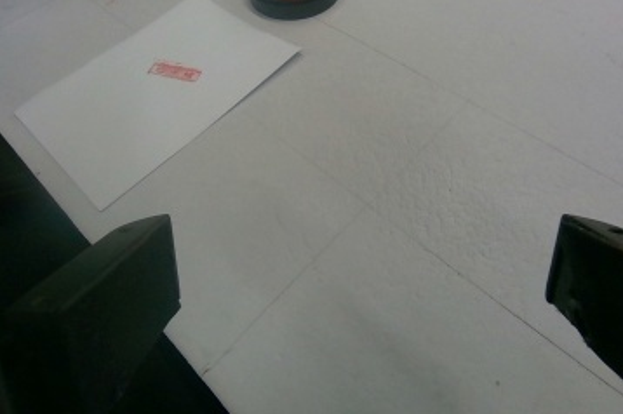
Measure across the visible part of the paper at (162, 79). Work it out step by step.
True size ≈ 14.8 cm
Edge pixels: (57, 161), (237, 21)
Size in the image = √((237 − 57)² + (161 − 21)²) = 228 px
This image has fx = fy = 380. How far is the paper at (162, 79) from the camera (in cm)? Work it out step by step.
Distance = focal length × true size ÷ size in the image = 380 × 14.8 ÷ 228 = 24.7 cm
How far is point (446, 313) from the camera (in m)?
0.163
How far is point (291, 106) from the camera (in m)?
0.225
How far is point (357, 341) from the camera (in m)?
0.160
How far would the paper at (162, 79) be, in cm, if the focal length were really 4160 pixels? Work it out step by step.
Distance = focal length × true size ÷ size in the image = 4160 × 14.8 ÷ 228 = 270.0 cm
